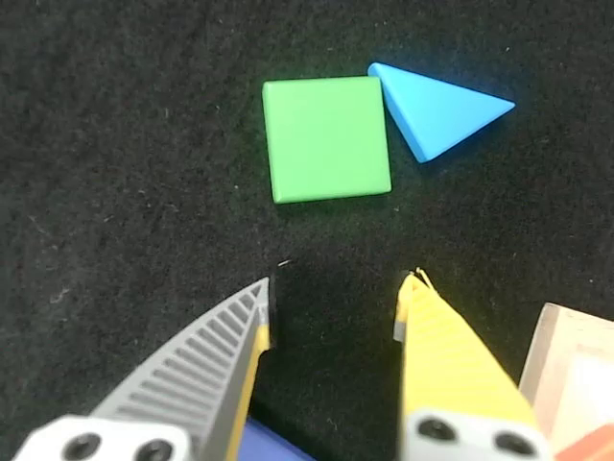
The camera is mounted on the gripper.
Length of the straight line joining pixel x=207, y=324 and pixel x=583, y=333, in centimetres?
12.3
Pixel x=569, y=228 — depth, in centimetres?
15.3
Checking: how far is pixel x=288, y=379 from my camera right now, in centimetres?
14.1
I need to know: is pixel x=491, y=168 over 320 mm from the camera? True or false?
False
